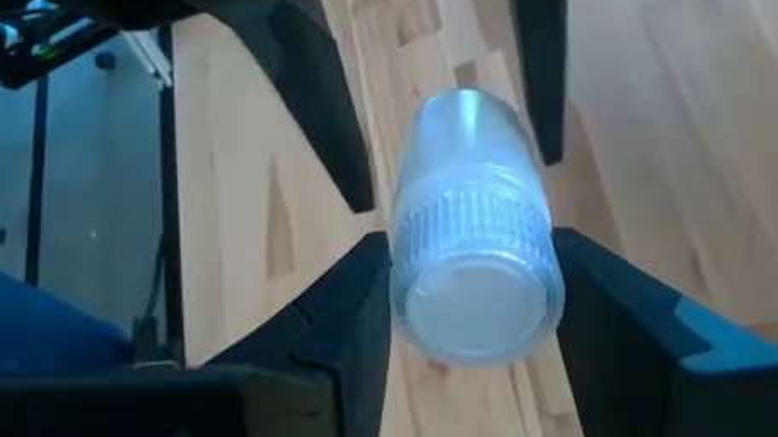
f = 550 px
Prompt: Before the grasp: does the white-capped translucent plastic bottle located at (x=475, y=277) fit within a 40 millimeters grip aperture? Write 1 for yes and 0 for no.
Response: 1

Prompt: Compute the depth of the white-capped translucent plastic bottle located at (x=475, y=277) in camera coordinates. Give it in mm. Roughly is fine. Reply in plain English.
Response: 89 millimeters.

